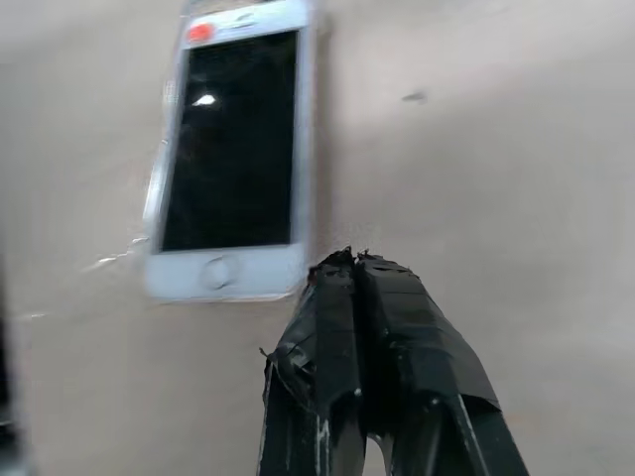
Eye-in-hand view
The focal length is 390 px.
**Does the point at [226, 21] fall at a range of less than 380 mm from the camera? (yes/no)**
yes

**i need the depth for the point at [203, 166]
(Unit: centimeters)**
Close to 14.0 cm.

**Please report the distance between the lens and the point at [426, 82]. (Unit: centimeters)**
Around 14.8 cm.

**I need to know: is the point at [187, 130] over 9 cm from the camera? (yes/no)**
yes

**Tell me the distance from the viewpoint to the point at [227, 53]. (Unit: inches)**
5.9 in or so.

